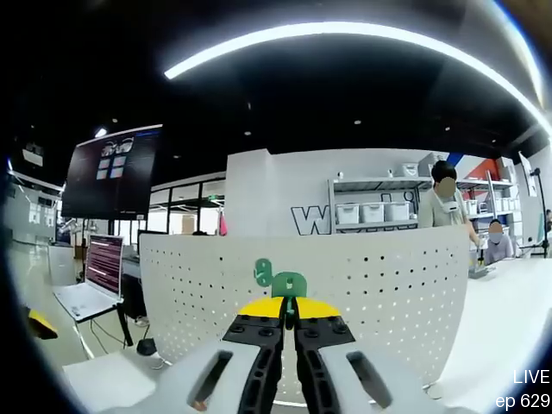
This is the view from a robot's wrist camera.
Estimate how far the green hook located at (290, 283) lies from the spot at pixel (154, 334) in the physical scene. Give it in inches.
18.9 in
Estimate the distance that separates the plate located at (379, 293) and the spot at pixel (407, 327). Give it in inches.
3.7 in
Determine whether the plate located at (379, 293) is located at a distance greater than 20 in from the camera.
no
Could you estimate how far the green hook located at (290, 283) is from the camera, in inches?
4.9 in
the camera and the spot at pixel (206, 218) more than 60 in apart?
yes
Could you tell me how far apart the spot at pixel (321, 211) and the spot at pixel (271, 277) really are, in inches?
101.4 in
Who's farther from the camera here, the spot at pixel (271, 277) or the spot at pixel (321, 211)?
the spot at pixel (321, 211)
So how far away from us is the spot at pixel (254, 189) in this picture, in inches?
112.4 in
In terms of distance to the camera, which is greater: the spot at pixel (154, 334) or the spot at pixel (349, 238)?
the spot at pixel (154, 334)
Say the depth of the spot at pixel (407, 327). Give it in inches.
8.1 in
